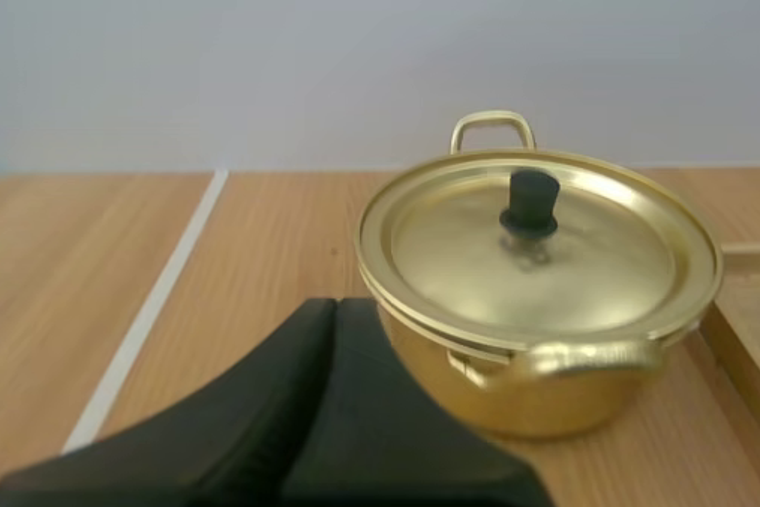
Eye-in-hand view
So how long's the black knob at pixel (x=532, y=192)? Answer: Approximately 0.032 m
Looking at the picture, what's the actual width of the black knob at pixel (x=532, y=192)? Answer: Approximately 0.021 m
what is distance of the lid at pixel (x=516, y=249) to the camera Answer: Approximately 0.264 m
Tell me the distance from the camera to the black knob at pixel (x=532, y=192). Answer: Approximately 0.267 m
